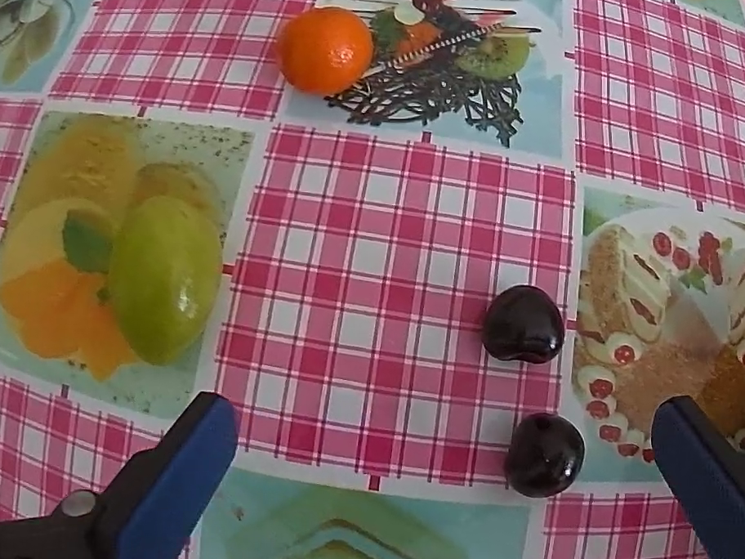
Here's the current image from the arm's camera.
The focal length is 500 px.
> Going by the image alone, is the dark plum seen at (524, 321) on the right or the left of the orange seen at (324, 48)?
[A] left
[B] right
[B] right
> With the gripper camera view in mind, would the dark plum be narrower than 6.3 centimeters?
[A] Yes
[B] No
[A] Yes
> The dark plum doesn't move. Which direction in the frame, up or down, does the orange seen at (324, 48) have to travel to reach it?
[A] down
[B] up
[A] down
